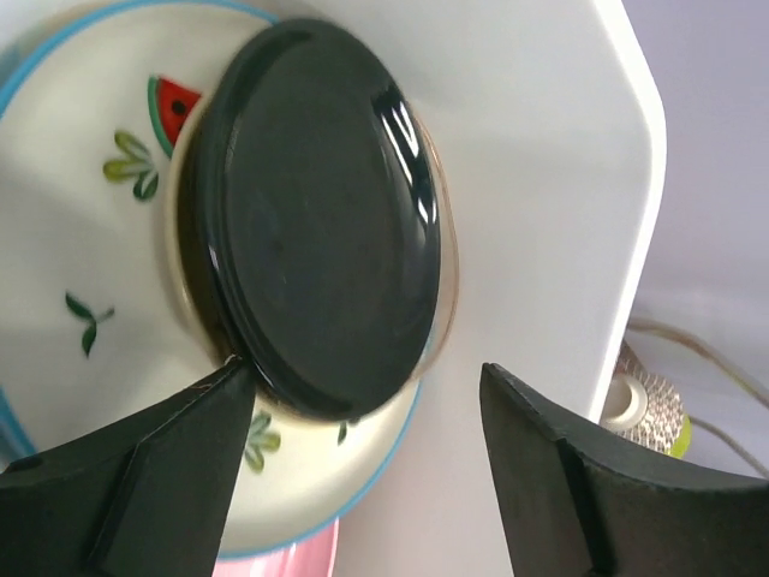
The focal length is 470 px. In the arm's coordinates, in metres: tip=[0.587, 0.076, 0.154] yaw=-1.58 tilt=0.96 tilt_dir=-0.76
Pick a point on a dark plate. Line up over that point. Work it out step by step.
Dark plate: pixel (316, 195)
Going straight down, the gripper lands at: (314, 349)
Offset right in the image ≈ 0.010 m
Offset up in the image ≈ 0.054 m
Image right, in the arm's axes = (cos(yaw), sin(yaw)) = (cos(-1.58), sin(-1.58)) = (-0.009, -1.000)
Image up, in the arm's axes = (-sin(yaw), cos(yaw)) = (1.000, -0.009)
Move = offset right * image right + offset up * image up = 0.010 * (-0.009, -1.000) + 0.054 * (1.000, -0.009) = (0.054, -0.010) m
Goal = tip + move = (0.587, 0.076) + (0.054, -0.010) = (0.641, 0.066) m
Length of the move = sqrt(0.054^2 + (-0.010)^2) = 0.055 m
Lined up to begin with (within 0.02 m)? 0.055 >= 0.02, so no
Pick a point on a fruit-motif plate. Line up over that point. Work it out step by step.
Fruit-motif plate: pixel (97, 343)
Going straight down, the gripper lands at: (314, 349)
Offset right in the image ≈ -0.062 m
Offset up in the image ≈ 0.011 m
Image right, in the arm's axes = (cos(yaw), sin(yaw)) = (cos(-1.58), sin(-1.58)) = (-0.009, -1.000)
Image up, in the arm's axes = (-sin(yaw), cos(yaw)) = (1.000, -0.009)
Move = offset right * image right + offset up * image up = -0.062 * (-0.009, -1.000) + 0.011 * (1.000, -0.009) = (0.012, 0.062) m
Goal = tip + move = (0.587, 0.076) + (0.012, 0.062) = (0.599, 0.138) m
Length of the move = sqrt(0.012^2 + 0.062^2) = 0.063 m
Lined up to begin with (within 0.02 m)? 0.063 >= 0.02, so no
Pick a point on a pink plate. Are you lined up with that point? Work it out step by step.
Pink plate: pixel (310, 558)
Going straight down, the gripper lands at: (314, 349)
Offset right in the image ≈ 0.022 m
Offset up in the image ≈ -0.125 m
Image right, in the arm's axes = (cos(yaw), sin(yaw)) = (cos(-1.58), sin(-1.58)) = (-0.009, -1.000)
Image up, in the arm's axes = (-sin(yaw), cos(yaw)) = (1.000, -0.009)
Move = offset right * image right + offset up * image up = 0.022 * (-0.009, -1.000) + (-0.125) * (1.000, -0.009) = (-0.125, -0.021) m
Goal = tip + move = (0.587, 0.076) + (-0.125, -0.021) = (0.462, 0.055) m
Length of the move = sqrt((-0.125)^2 + (-0.021)^2) = 0.127 m
Lined up (within 0.02 m)? 0.127 >= 0.02, so no
